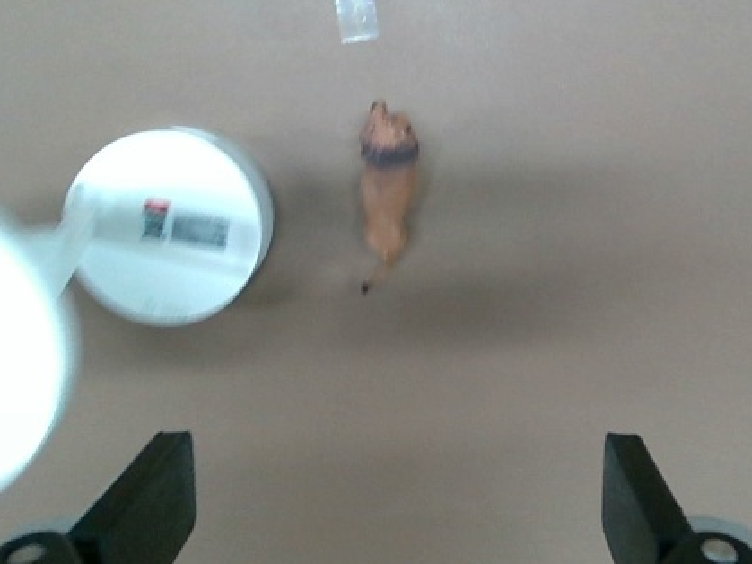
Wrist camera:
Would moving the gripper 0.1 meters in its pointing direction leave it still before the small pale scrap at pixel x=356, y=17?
yes
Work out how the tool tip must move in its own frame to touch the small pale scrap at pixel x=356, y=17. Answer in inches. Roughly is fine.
2 inches left, 6 inches up, 11 inches forward
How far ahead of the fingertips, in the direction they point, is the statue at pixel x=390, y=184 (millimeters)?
about 239 millimeters
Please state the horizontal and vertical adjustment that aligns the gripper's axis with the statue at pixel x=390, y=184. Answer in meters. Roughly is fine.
0.02 meters left, 0.04 meters up
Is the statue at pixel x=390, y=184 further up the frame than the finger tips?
yes
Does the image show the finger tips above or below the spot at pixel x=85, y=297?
below
